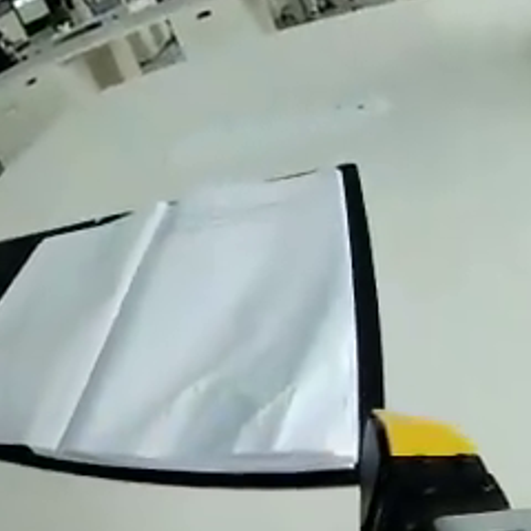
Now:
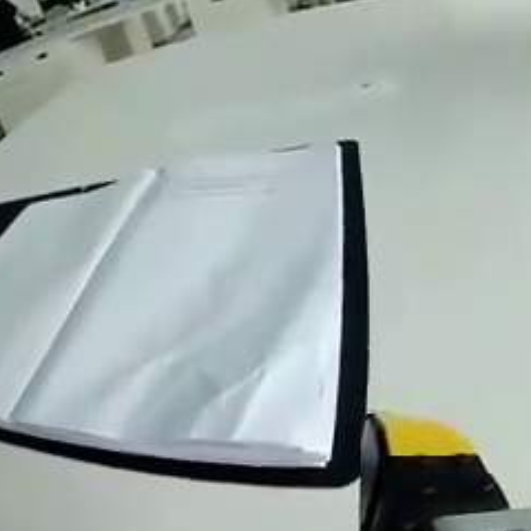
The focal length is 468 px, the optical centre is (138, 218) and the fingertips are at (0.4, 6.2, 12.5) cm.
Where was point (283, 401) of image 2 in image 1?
[315, 414]
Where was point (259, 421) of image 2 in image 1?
[295, 433]
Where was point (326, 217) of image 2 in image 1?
[335, 242]
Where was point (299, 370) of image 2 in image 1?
[326, 385]
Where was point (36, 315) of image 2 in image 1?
[70, 349]
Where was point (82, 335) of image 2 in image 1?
[119, 366]
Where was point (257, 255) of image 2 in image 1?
[275, 282]
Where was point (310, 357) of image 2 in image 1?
[334, 373]
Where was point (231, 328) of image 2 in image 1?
[260, 351]
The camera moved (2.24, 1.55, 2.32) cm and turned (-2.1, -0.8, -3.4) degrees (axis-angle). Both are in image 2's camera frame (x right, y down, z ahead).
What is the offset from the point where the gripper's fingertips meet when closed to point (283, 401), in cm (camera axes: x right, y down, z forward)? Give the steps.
Same point in image 1: (315, 414)
Lens distortion: too large to triangulate
Estimated depth ≈ 19.6 cm
Right of the camera ≈ 6.7 cm
Down from the camera ≈ 8.5 cm
From the fingertips = (right, down, depth) - fingertips = (6.7, 8.5, 19.6) - (0.4, 6.2, 12.5) = (6.3, 2.3, 7.1) cm
Between the fingers? no
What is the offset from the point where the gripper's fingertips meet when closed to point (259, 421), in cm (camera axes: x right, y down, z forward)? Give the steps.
Same point in image 1: (295, 433)
Lens distortion: too large to triangulate
Estimated depth ≈ 19.1 cm
Right of the camera ≈ 5.4 cm
Down from the camera ≈ 9.1 cm
From the fingertips = (right, down, depth) - fingertips = (5.4, 9.1, 19.1) - (0.4, 6.2, 12.5) = (5.0, 2.9, 6.6) cm
Between the fingers? no
